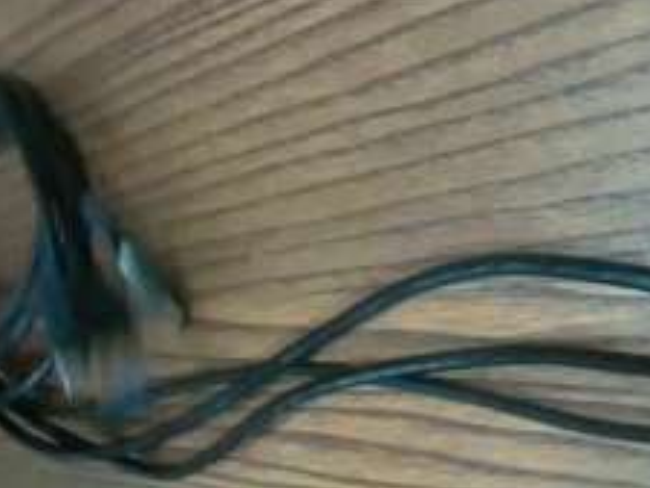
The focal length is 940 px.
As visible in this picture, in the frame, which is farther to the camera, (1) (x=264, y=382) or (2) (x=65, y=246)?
(2) (x=65, y=246)

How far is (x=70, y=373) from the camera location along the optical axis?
0.329 meters

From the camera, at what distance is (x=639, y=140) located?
0.199 meters

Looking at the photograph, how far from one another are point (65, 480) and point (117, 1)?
0.534 feet

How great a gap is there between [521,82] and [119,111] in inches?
5.53

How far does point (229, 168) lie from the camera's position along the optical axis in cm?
27.9

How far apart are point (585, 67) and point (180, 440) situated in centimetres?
17.3

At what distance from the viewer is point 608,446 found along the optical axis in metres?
0.207

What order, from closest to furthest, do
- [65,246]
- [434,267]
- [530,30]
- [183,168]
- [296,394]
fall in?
[530,30] < [434,267] < [296,394] < [183,168] < [65,246]

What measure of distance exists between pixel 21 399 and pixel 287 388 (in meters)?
0.120

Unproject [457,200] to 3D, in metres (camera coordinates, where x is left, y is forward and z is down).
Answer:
(-0.033, 0.230, -0.011)

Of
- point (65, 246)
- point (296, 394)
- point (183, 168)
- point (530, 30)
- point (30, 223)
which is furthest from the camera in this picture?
point (30, 223)

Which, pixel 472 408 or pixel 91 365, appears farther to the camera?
pixel 91 365

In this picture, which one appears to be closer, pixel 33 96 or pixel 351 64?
pixel 351 64

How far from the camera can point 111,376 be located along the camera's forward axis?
32.0 cm

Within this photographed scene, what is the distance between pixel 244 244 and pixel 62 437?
0.357 ft

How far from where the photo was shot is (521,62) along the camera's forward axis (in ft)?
0.710

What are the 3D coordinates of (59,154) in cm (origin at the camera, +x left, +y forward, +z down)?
(8.3, 32.3, -2.8)

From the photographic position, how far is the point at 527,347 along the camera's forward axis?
0.719 ft

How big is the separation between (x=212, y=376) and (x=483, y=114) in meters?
0.120

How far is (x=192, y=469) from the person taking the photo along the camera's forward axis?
29.3 cm

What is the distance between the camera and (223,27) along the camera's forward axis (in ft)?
0.908

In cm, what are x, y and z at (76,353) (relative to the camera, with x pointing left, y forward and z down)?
(7.9, 32.3, 3.7)
